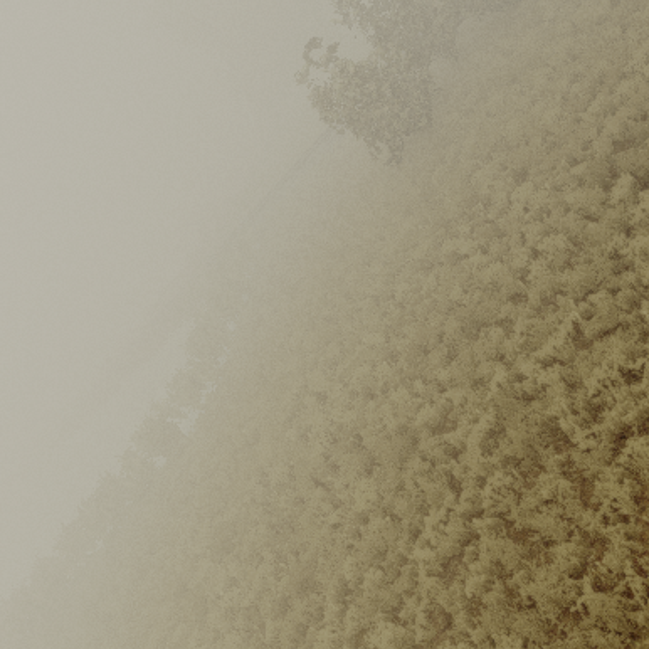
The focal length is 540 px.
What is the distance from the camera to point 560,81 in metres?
15.0

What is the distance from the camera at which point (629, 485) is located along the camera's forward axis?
7.13m

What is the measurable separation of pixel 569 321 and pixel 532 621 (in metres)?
5.09

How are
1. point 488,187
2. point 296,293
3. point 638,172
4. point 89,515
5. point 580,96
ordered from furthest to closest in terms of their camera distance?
point 89,515
point 296,293
point 488,187
point 580,96
point 638,172

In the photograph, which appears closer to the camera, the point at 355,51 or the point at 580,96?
the point at 580,96

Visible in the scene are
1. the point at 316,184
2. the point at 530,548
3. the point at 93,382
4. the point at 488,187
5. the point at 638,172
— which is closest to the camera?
the point at 530,548

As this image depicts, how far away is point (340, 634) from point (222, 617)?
15.6 feet

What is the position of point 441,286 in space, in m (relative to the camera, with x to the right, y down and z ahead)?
(2.89, -0.92, 13.28)

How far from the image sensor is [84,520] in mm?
26223

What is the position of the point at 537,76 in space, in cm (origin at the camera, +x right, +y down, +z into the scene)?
(640, -743, 1630)

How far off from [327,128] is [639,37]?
2636cm

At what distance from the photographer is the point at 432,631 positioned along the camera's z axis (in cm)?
840

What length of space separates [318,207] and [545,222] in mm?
17197

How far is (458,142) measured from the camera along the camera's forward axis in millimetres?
18877

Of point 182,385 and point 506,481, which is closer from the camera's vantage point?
point 506,481

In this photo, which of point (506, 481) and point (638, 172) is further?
point (638, 172)

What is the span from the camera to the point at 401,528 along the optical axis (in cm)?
1025

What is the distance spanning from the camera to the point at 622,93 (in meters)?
12.5

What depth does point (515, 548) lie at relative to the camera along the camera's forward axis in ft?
26.5
